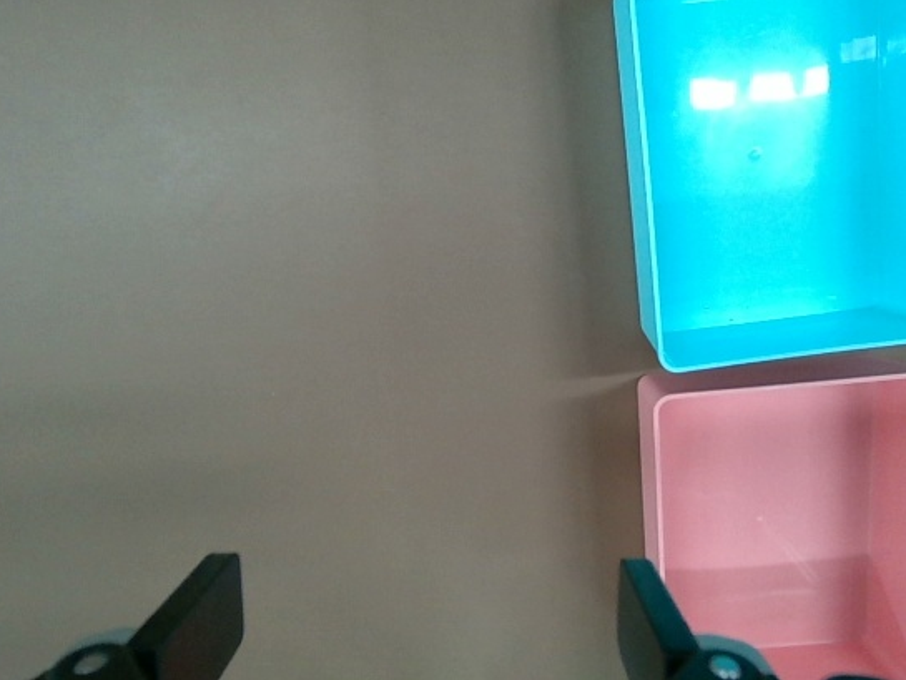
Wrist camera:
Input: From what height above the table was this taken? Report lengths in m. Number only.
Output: 0.577
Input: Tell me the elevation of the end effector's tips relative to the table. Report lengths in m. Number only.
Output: 0.428
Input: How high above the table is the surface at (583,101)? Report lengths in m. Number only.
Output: 0.000
